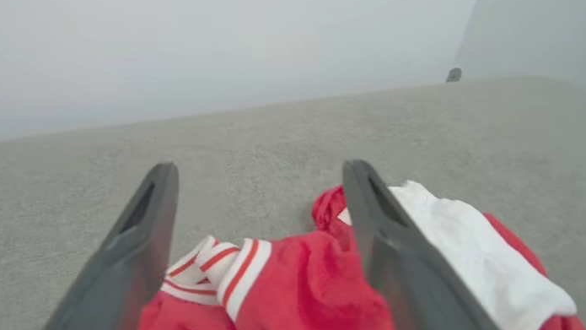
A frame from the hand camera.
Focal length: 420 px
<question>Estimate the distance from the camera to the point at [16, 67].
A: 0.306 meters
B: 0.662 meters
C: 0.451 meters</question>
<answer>C: 0.451 meters</answer>
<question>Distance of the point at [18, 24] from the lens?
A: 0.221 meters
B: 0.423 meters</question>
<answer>B: 0.423 meters</answer>
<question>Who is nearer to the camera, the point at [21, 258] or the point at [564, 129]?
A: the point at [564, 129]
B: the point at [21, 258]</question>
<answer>B: the point at [21, 258]</answer>
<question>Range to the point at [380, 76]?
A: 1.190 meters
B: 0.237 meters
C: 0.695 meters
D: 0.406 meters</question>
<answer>C: 0.695 meters</answer>
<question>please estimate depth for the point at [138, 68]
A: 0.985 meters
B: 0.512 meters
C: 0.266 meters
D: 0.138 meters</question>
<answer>B: 0.512 meters</answer>
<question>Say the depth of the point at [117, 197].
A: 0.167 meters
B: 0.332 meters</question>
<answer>B: 0.332 meters</answer>
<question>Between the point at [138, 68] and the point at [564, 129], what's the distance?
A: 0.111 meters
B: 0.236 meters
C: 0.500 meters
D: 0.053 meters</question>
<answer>C: 0.500 meters</answer>
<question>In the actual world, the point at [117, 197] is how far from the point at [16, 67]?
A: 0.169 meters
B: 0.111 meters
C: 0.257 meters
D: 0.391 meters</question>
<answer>C: 0.257 meters</answer>
